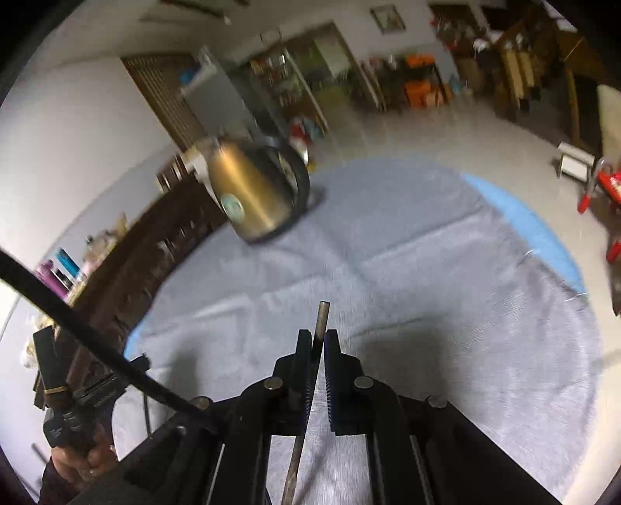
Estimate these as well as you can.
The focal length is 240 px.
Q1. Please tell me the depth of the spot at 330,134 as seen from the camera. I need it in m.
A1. I'd estimate 3.444 meters.

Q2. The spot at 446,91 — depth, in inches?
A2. 108.1 inches, roughly.

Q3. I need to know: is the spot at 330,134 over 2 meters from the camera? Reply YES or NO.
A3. YES

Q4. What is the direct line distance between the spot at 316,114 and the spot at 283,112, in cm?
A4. 63.5 centimeters

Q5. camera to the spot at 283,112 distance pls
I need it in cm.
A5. Depth: 365.4 centimeters.

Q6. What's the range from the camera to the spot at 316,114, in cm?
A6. Close to 377.2 centimeters.

